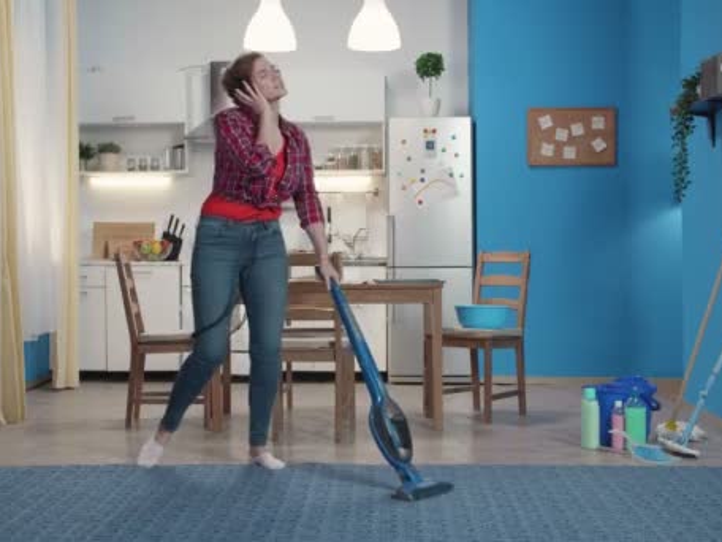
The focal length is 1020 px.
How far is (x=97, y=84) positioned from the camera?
23.3 ft

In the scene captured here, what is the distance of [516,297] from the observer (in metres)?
6.65

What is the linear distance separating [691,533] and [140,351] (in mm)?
2676

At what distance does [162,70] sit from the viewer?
730 cm

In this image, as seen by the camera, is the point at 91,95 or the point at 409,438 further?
the point at 91,95

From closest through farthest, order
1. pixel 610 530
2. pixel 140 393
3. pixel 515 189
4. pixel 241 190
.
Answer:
pixel 610 530, pixel 241 190, pixel 140 393, pixel 515 189

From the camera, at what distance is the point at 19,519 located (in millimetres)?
2936

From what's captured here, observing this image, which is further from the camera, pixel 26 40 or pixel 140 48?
pixel 140 48

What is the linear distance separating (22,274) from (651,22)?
4.01m

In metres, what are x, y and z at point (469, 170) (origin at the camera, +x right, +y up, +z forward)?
(0.71, 0.66, 6.69)

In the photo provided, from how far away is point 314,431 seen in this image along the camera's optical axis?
15.1 feet

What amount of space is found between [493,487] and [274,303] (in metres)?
0.96

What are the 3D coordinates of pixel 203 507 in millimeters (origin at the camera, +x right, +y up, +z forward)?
(-477, -717, 3080)

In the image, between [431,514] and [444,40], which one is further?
[444,40]

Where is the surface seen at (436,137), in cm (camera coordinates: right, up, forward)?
(50, 88, 672)

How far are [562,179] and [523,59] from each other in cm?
84

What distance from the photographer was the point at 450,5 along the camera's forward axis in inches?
286

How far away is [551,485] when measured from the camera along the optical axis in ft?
11.2

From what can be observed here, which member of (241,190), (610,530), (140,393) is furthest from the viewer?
(140,393)

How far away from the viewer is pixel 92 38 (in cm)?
732

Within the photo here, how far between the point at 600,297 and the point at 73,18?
12.6 ft

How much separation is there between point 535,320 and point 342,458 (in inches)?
119

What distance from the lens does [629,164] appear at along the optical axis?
6.62m
